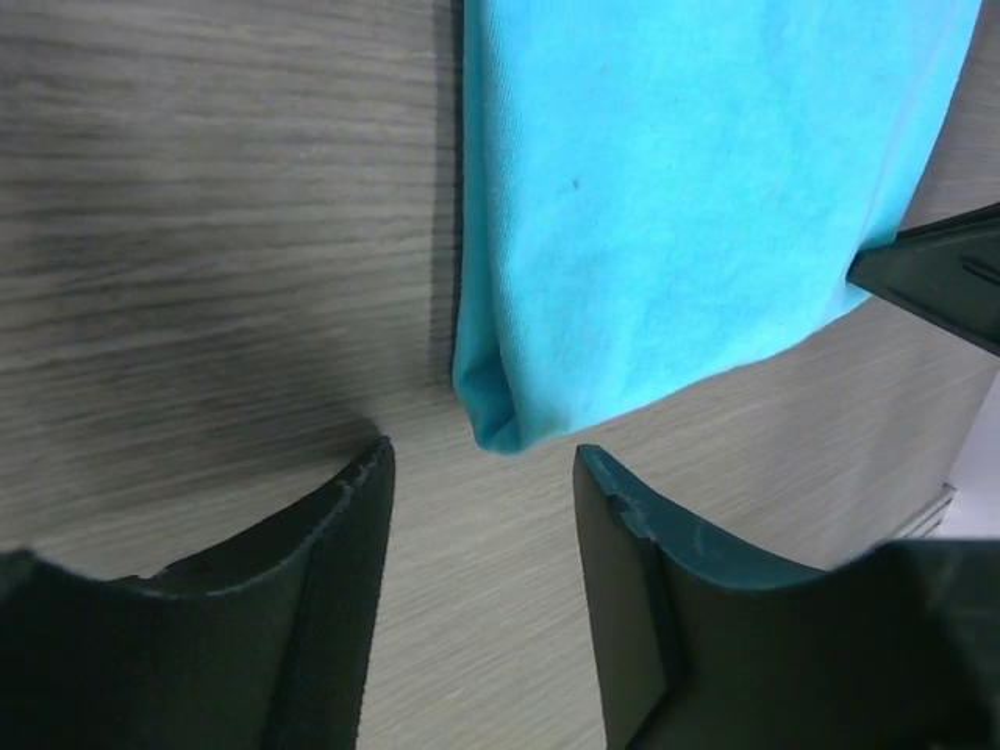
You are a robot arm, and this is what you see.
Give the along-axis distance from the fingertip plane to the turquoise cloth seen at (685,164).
about 0.061 m

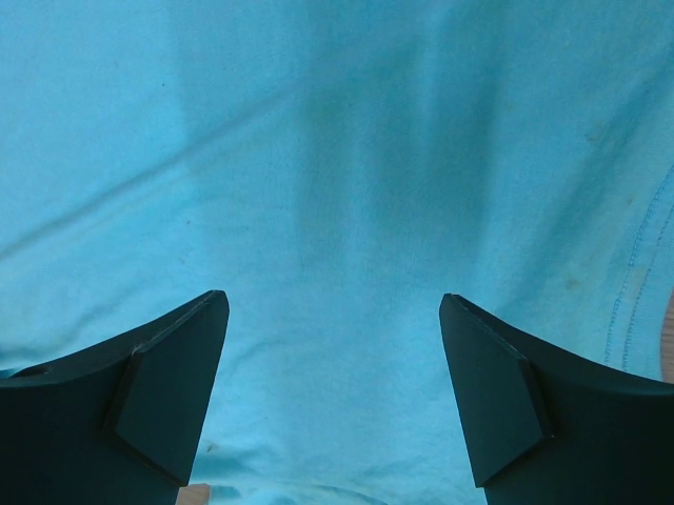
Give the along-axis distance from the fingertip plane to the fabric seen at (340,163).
about 0.074 m

